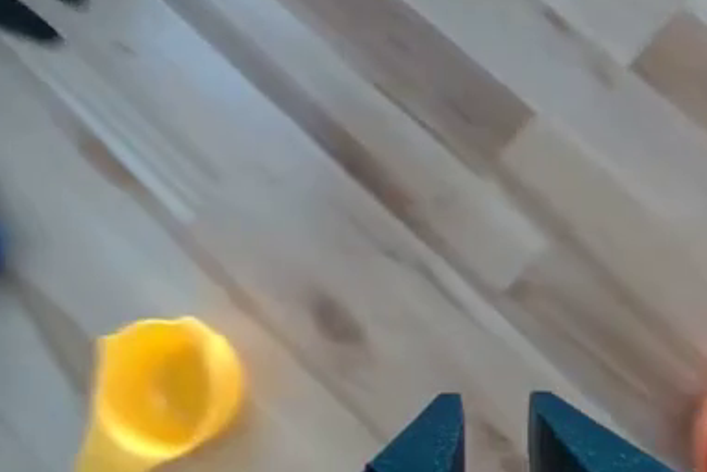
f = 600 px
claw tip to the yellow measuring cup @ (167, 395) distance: 28.8 cm
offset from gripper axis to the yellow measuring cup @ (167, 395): left 16.9 cm, down 10.7 cm
